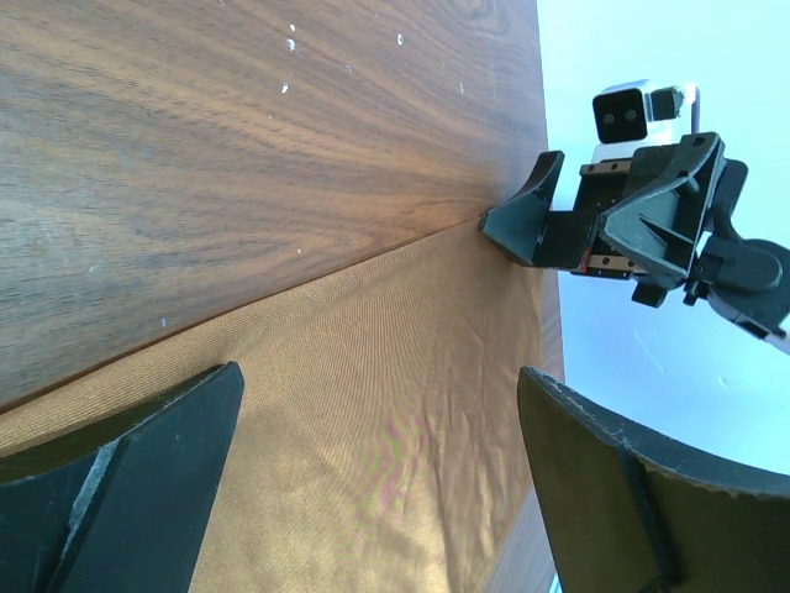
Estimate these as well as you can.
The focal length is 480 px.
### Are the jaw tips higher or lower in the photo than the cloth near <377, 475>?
higher

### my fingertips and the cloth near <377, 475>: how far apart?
roughly 92 mm

